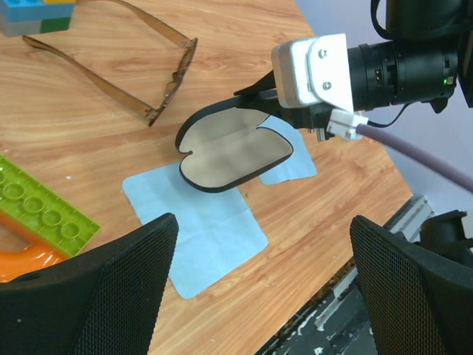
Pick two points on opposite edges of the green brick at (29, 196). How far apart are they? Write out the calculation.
Real span ≈ 3.2 cm
Opposite edges: (14, 220), (39, 183)
Span in pixels = √((39 − 14)² + (220 − 183)²) = 45 px
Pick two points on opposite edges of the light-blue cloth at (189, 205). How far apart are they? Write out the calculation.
Real span ≈ 13.7 cm
Opposite edges: (169, 166), (226, 274)
Span in pixels = √((226 − 169)² + (274 − 166)²) = 122 px
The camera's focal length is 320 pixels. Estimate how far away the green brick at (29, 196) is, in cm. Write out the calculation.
Depth = focal length × real span / span in pixels = 320 × 3.2 / 45 = 22.8 cm
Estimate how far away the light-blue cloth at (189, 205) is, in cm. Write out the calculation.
Depth = focal length × real span / span in pixels = 320 × 13.7 / 122 = 35.9 cm
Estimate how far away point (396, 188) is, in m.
0.70
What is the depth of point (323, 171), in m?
0.55
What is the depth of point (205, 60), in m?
0.48
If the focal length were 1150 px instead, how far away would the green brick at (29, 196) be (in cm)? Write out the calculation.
Depth = focal length × real span / span in pixels = 1150 × 3.2 / 45 = 81.8 cm
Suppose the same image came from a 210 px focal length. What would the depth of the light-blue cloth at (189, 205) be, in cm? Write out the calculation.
Depth = focal length × real span / span in pixels = 210 × 13.7 / 122 = 23.6 cm
